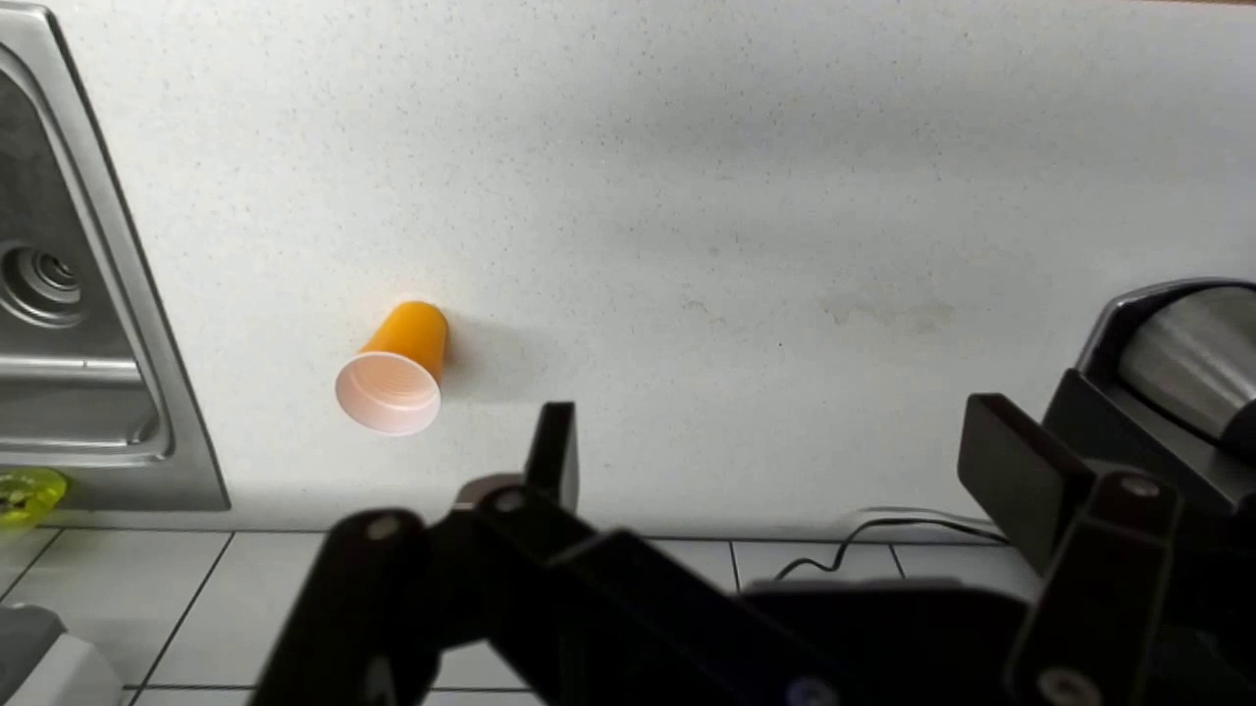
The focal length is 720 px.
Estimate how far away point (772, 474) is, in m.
0.84
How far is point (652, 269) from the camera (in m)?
0.69
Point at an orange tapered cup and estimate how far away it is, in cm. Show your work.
Position in the image: (390, 376)
Opposite edges: (384, 433), (396, 307)
Apparent size = √((396 - 384)² + (433 - 307)²) = 127 px
True size ≈ 12.1 cm
Distance from the camera = focal length · true size / apparent size = 720 · 12.1 / 127 = 68.6 cm
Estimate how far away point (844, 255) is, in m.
0.68
